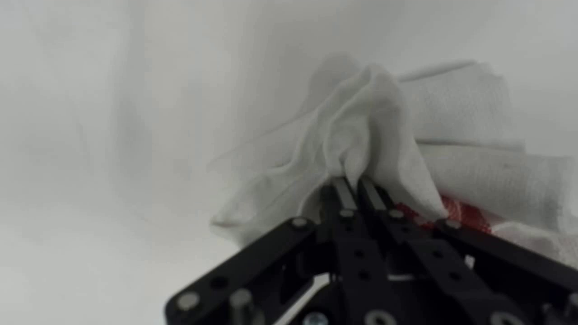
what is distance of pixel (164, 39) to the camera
0.168 metres

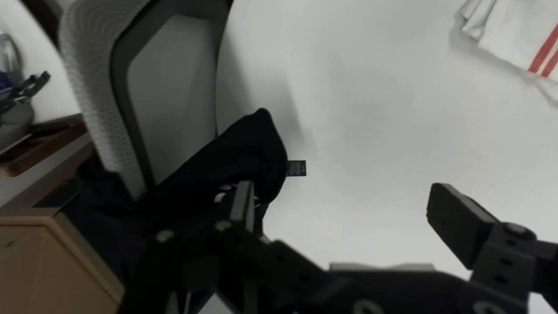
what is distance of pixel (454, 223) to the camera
0.139 metres

